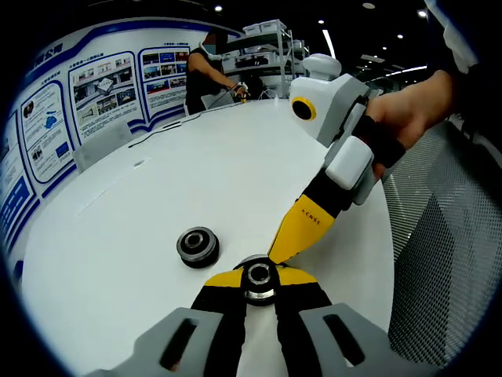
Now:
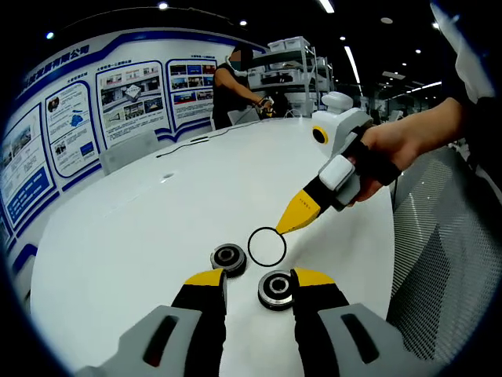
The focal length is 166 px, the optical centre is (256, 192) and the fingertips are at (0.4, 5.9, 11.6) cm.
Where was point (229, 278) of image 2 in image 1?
[200, 269]
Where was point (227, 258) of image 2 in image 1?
[195, 245]
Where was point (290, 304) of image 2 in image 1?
[272, 299]
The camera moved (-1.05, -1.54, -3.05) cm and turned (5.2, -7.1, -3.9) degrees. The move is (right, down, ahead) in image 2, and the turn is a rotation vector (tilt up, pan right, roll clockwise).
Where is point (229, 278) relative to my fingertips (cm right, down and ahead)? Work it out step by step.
Same point in image 1: (200, 269)
Lens distortion: too large to triangulate
Estimated depth ≈ 17.5 cm
Right of the camera ≈ -3.2 cm
Down from the camera ≈ 10.1 cm
From the fingertips = (right, down, depth) - fingertips = (-3.2, 10.1, 17.5) - (0.4, 5.9, 11.6) = (-3.6, 4.2, 5.9) cm
Between the fingers? no
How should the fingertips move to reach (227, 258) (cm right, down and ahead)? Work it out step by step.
Same point in image 1: (195, 245)
Lens distortion: too large to triangulate
Estimated depth ≈ 17.7 cm
Right of the camera ≈ -3.2 cm
Down from the camera ≈ 7.5 cm
From the fingertips = (right, down, depth) - fingertips = (-3.2, 7.5, 17.7) - (0.4, 5.9, 11.6) = (-3.6, 1.6, 6.1) cm
Between the fingers? no
